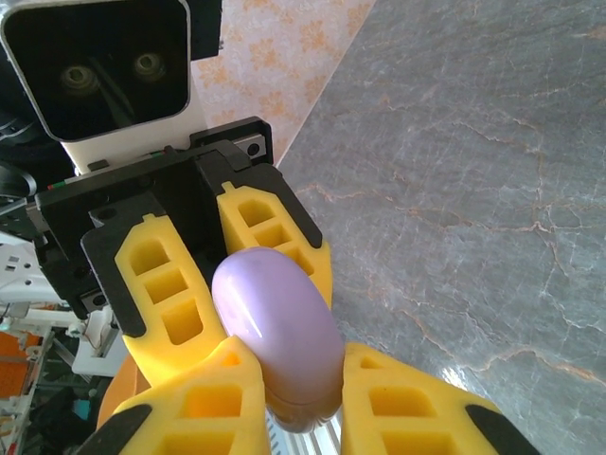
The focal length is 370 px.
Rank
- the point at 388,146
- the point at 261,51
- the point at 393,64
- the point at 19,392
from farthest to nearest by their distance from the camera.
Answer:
1. the point at 19,392
2. the point at 261,51
3. the point at 393,64
4. the point at 388,146

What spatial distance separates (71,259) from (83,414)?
11.615 ft

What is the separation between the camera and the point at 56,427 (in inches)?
109.36

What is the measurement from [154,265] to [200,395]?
5.7 centimetres

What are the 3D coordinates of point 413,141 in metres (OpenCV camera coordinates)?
(0.122, -0.095, 0.424)

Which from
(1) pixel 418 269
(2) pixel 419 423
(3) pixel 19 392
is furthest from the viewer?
(3) pixel 19 392

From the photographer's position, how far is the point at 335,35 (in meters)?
0.676

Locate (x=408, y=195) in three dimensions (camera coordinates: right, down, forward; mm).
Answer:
(111, -31, 404)

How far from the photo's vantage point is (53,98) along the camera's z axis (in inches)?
3.73

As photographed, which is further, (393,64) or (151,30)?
(393,64)

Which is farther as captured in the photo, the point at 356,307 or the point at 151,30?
the point at 356,307

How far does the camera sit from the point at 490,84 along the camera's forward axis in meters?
0.363

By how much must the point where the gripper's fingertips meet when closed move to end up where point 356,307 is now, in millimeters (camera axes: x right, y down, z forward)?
(55, 58, 322)

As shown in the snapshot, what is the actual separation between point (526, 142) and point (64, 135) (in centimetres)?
33.5

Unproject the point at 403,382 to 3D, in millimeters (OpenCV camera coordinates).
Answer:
(19, 30, 71)

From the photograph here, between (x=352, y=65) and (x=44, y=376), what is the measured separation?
152.18 inches

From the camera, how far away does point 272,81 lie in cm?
68.5

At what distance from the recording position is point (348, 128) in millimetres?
536

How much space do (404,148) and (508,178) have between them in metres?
0.139

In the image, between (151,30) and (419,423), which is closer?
(419,423)

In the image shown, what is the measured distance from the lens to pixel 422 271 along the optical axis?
0.359 metres

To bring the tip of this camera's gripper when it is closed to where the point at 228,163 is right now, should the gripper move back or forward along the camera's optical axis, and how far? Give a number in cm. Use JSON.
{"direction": "forward", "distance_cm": 4.4}

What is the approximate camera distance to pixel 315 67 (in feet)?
2.285

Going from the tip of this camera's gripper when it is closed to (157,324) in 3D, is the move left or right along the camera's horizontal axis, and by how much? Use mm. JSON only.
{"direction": "left", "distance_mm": 40}

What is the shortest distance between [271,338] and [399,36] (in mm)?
533

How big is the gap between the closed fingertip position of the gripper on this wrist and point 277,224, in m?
0.048

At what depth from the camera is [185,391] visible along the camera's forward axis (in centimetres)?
6.8
